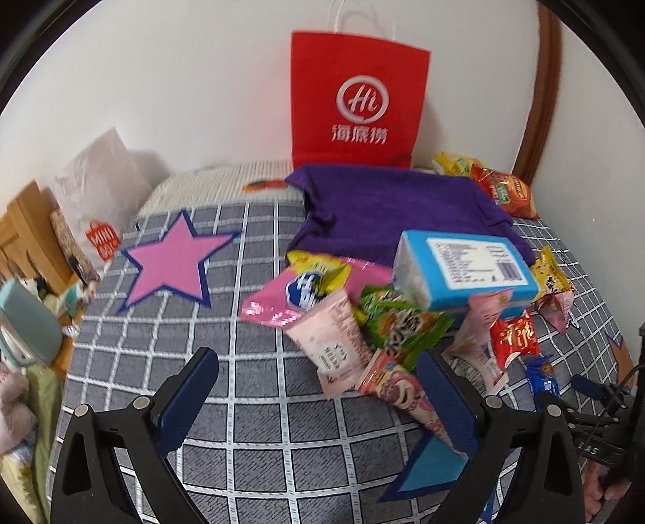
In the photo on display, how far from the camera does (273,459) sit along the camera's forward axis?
14.0 centimetres

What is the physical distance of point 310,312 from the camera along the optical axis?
7.11 inches

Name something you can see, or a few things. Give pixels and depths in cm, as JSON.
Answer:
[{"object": "pale pink packet", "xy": [337, 343], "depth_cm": 17.7}, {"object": "pink star", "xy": [173, 262], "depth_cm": 27.0}, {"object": "red paper bag", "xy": [359, 101], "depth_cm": 31.5}, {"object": "green packet", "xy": [403, 323], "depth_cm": 17.9}, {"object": "checked tablecloth", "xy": [258, 435], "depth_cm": 15.3}, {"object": "blue box", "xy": [468, 274], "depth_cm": 19.5}]

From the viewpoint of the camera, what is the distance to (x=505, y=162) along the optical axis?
529 mm

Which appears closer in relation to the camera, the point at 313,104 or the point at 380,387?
the point at 380,387

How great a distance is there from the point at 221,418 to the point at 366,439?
11.1cm

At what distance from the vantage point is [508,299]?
6.56 inches

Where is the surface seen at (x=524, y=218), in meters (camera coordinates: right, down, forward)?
(0.468, -0.138, 0.401)

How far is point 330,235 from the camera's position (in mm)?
305

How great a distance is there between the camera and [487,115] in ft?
1.385

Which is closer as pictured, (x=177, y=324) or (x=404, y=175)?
(x=177, y=324)

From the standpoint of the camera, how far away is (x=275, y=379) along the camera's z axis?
0.186m

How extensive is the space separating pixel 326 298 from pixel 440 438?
146mm

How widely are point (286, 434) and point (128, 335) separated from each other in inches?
7.28

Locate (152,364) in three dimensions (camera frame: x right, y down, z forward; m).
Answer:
(-0.152, 0.079, 0.182)

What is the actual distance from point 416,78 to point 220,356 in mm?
472

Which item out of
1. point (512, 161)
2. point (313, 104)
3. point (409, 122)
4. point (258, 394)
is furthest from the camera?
point (512, 161)

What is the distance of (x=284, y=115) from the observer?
41.6 cm
